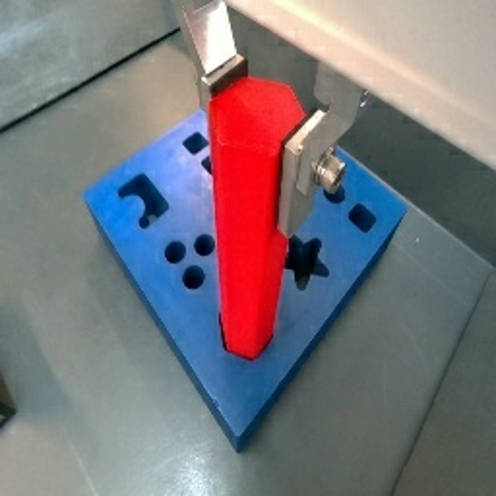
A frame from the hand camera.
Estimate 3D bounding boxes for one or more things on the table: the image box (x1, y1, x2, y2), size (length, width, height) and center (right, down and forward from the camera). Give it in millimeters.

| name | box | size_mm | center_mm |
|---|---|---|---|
| blue shape sorter block | [85, 110, 405, 451] | [227, 226, 50] | [-5, -17, 310] |

